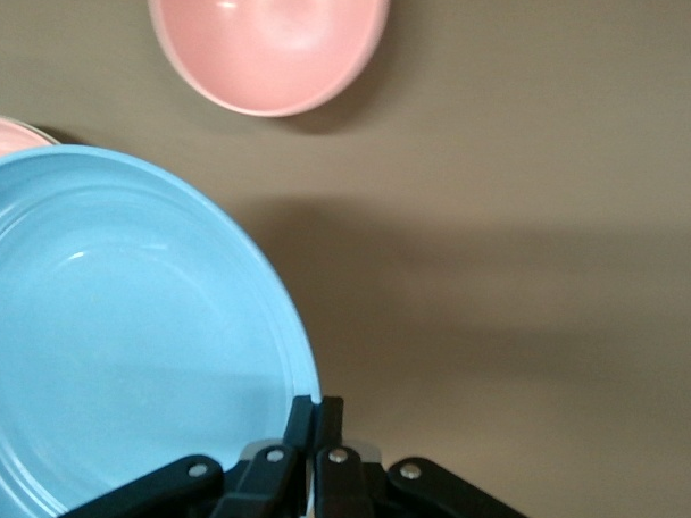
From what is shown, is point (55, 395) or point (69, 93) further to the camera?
point (69, 93)

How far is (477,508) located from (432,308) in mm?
234

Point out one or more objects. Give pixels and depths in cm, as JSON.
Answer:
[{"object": "sky-blue plate", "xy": [121, 343], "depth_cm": 17.9}, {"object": "pink bowl", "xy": [268, 41], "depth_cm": 29.4}]

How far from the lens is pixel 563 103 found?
0.29m

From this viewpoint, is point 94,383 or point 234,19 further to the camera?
point 234,19

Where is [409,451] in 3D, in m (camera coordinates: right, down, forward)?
(0.052, 0.156, 0.352)

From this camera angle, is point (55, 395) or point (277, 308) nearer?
point (277, 308)

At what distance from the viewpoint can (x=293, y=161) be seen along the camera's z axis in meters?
0.32

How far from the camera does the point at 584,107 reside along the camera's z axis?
286 millimetres

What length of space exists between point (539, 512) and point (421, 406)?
0.13 m

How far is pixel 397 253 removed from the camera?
12.68 inches

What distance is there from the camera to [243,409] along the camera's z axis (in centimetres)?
17.6

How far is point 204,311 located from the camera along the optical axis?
17.3 cm

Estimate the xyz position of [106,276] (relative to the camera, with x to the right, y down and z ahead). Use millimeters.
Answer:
(-95, 7, 175)

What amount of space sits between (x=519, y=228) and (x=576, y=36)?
0.416 ft

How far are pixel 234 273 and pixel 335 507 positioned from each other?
0.10 m

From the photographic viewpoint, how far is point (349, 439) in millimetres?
357

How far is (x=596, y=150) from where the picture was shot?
11.44 inches
